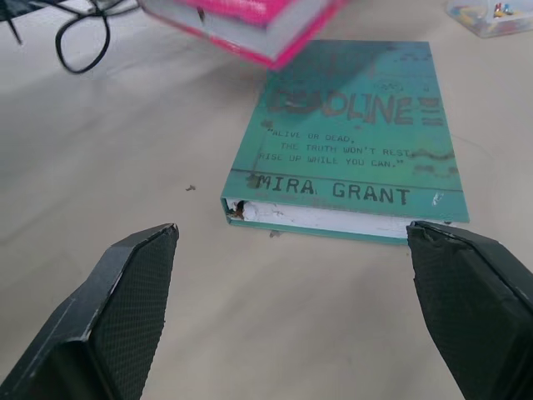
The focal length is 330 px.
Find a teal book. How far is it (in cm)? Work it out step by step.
Position in the image: (346, 156)
Endpoints: (243, 137), (451, 143)
Apparent span = sqrt((451 - 243)^2 + (143 - 137)^2) = 208 px
Physical span: about 15.5 cm
Distance = focal length * physical span / apparent span = 330 * 15.5 / 208 = 24.6 cm
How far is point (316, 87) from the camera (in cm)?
29.3
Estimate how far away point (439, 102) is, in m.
0.264
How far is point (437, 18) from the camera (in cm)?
41.2
